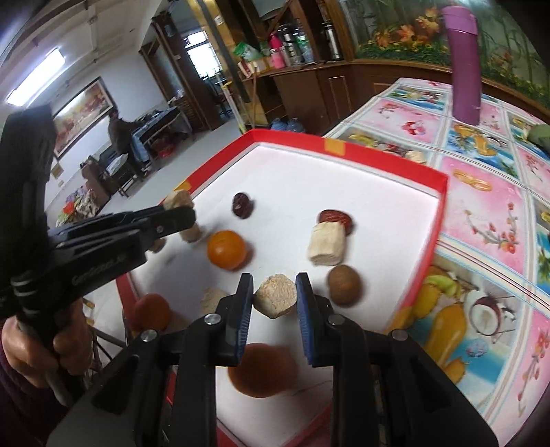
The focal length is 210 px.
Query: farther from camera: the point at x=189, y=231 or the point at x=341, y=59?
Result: The point at x=341, y=59
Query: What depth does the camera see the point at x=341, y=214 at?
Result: 15.5 cm
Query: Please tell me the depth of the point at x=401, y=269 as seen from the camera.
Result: 12.9 cm
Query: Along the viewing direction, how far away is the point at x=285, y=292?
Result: 11.5 cm
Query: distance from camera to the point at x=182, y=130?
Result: 341.3 cm
